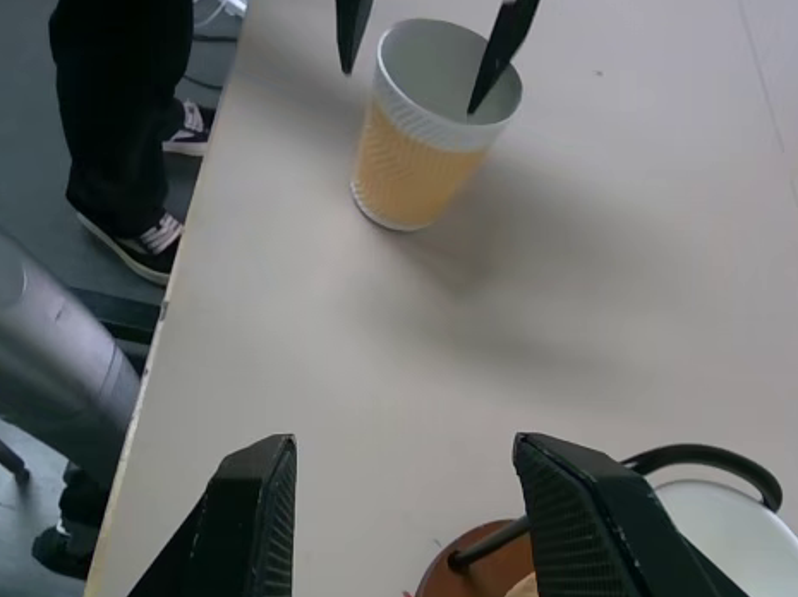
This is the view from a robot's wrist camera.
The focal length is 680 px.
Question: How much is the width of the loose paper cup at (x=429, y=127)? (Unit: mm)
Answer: ~61 mm

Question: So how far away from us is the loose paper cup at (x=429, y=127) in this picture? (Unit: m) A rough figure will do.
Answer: ~0.30 m

